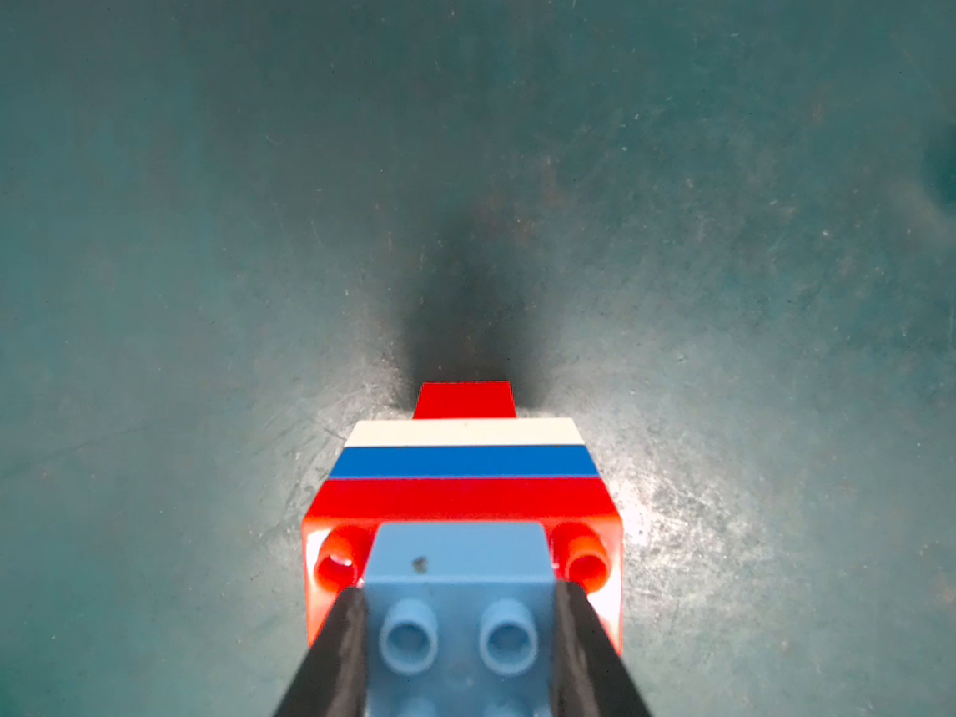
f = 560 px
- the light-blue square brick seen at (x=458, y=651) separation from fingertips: 0.9 cm
